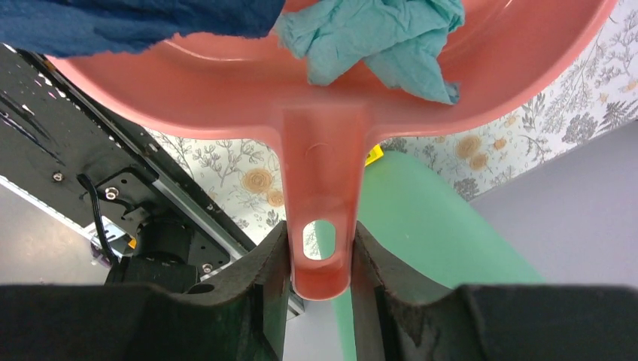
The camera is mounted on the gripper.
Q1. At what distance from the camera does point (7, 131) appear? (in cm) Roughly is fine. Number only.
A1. 32

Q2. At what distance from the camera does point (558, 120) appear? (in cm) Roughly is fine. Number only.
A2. 48

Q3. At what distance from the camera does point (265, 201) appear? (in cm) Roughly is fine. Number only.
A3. 45

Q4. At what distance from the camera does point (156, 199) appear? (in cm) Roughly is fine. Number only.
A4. 40

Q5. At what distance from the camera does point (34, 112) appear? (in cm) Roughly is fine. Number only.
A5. 32

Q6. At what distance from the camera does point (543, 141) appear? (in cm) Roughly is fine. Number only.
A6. 50

